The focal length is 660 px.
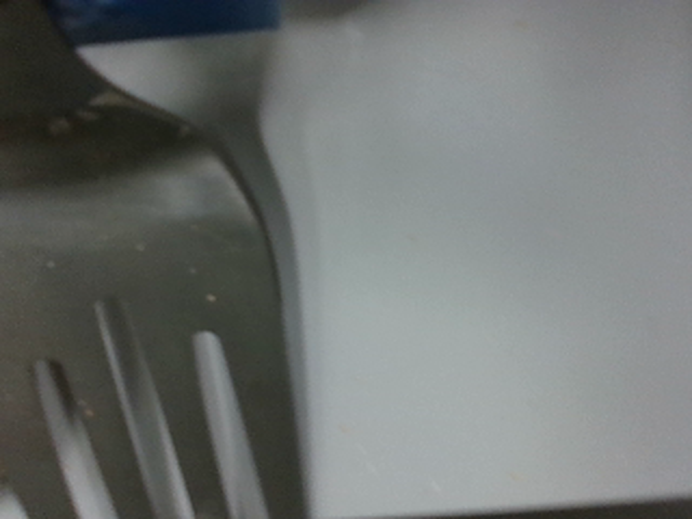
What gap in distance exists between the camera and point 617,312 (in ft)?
0.279

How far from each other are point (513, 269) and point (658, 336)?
0.020 m

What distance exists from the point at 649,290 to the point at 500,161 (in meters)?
0.025

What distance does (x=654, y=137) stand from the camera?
7.4cm

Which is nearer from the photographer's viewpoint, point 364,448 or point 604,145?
point 604,145

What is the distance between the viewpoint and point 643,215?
7.8cm

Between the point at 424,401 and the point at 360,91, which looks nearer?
the point at 360,91

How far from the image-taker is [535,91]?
0.074m

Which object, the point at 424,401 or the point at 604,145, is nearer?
the point at 604,145

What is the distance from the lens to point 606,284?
84mm

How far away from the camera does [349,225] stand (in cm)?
8.9

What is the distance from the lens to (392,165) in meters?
0.084

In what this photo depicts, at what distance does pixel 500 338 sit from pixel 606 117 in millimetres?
33

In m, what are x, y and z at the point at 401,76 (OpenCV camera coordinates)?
(0.005, -0.021, 0.078)

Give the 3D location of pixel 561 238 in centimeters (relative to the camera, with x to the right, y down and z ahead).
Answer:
(2.5, -0.2, 8.2)

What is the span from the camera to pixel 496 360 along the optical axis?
93mm

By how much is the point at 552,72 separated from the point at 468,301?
0.105ft

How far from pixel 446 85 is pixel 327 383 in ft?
0.164

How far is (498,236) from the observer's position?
84 mm

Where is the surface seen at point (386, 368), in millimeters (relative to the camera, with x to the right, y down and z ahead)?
(4, 17, 99)
